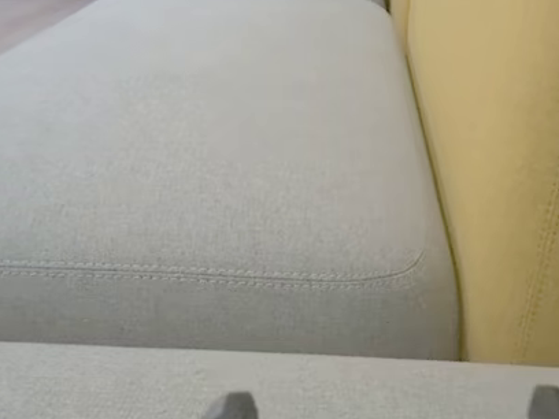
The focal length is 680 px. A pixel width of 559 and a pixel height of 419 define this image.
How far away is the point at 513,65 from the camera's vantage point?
0.452 meters

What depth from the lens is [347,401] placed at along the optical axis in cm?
30.8

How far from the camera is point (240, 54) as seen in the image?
0.913 meters

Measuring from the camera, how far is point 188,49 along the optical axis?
36.25 inches

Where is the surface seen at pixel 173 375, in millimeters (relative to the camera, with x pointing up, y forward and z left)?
(-82, 337, 53)

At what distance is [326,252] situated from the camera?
0.512 meters

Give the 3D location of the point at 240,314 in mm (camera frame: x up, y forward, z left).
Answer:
(-75, 492, 28)

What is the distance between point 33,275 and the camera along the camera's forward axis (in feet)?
1.666

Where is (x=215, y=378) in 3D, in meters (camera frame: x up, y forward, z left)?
(-0.083, 0.334, 0.032)

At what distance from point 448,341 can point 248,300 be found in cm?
16.1

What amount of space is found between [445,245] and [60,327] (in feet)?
1.005

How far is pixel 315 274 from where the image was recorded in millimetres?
500

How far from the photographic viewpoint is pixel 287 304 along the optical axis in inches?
19.38

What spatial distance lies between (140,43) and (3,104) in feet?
0.855

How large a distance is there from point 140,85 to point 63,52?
0.592 feet

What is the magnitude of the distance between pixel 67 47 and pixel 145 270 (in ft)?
1.661

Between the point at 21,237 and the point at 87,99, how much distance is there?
0.238 m

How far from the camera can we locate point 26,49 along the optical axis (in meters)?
0.957
